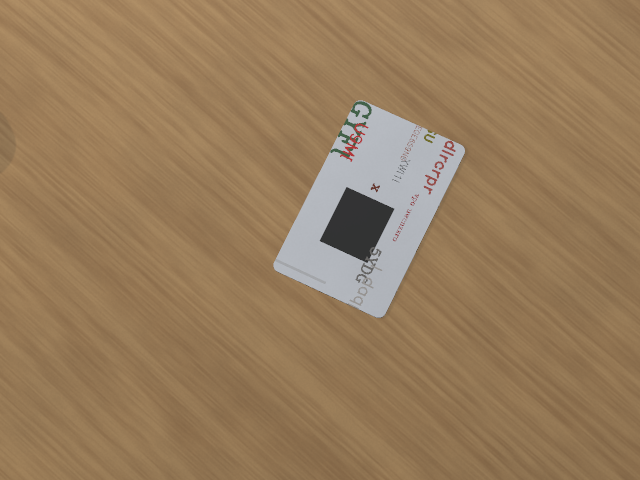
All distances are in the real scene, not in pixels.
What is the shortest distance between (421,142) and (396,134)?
12mm

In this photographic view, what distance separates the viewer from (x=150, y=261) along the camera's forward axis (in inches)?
48.08

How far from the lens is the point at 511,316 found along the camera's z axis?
120.5 centimetres

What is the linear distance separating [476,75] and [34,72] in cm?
19.7

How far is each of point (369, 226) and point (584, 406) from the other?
12.2 centimetres

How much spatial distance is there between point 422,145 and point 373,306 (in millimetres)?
76

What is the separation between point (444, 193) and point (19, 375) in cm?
20.2

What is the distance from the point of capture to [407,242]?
47.85 inches

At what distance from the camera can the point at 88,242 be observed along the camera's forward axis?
122.5 centimetres

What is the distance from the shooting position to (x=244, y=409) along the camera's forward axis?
3.944ft

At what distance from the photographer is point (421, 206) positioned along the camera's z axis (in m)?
1.219

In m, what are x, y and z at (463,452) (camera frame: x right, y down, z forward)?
(0.061, 0.091, 1.191)

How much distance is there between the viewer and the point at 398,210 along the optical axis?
1.219 metres

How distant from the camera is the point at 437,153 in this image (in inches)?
48.21

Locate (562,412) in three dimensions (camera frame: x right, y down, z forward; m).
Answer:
(0.104, 0.074, 1.193)

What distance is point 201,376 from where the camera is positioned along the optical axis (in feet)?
3.960

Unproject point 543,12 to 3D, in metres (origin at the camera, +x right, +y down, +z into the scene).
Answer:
(0.099, -0.101, 1.239)

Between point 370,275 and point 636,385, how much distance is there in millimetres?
124
